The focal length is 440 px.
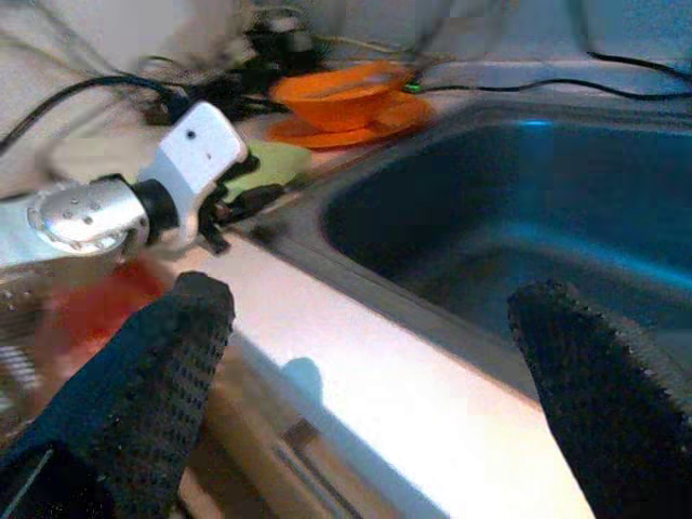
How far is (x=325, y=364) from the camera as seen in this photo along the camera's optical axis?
0.813 feet

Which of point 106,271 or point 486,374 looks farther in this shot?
point 106,271

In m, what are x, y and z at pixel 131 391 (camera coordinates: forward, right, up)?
(0.061, -0.030, -0.020)

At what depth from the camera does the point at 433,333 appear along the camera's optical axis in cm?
24.9

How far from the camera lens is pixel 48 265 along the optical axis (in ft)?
0.787

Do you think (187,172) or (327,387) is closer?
(327,387)

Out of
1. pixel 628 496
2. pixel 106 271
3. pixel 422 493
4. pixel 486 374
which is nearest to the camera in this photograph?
pixel 628 496

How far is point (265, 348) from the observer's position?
0.269 m

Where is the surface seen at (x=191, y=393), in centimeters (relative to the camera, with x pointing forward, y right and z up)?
(7.9, -2.7, -2.5)

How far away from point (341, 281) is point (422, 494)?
0.155m

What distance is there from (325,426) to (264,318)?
0.088 metres

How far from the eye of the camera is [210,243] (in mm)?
370

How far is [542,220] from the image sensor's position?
0.538 metres

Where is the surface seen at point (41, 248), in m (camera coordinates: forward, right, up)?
(0.238, -0.166, 0.003)

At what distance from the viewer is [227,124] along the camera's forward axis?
0.906ft

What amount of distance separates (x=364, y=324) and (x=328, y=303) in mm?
35

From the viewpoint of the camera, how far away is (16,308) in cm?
24.8

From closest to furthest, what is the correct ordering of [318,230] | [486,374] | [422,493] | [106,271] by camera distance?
[422,493]
[486,374]
[106,271]
[318,230]

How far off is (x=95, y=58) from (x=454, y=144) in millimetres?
687

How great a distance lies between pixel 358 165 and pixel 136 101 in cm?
61.5

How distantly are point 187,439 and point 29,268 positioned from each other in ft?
0.704

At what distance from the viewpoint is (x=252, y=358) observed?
0.294 m

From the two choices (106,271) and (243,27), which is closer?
(106,271)
